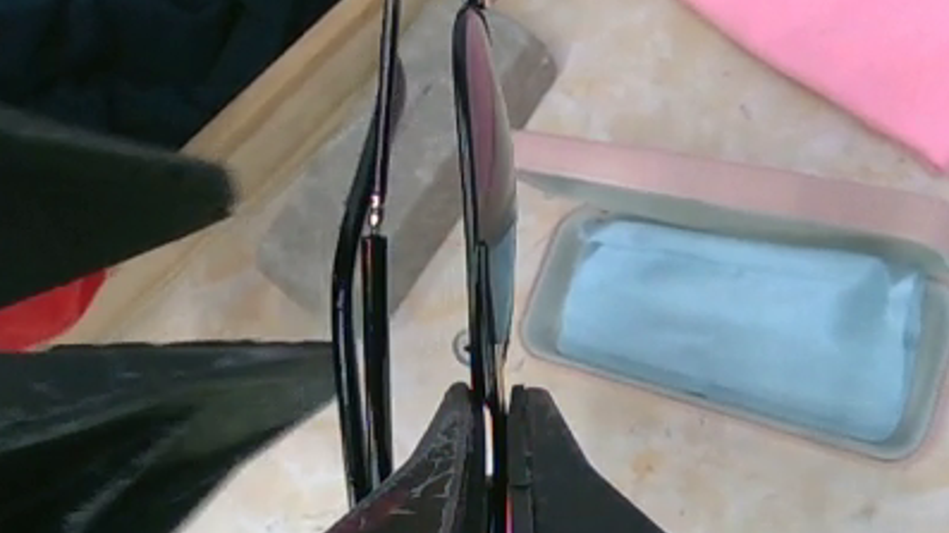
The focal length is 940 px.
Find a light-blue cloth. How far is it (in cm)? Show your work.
Location: (785, 333)
Edges: (569, 289), (911, 357)
Apparent size = √((911 - 569)² + (357 - 289)²) = 349 px
Actual size ≈ 13.8 cm
Distance from the camera = focal length × actual size / apparent size = 940 × 13.8 / 349 = 37.2 cm
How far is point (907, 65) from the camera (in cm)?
34.6
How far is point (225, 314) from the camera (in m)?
0.48
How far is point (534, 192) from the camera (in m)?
0.42
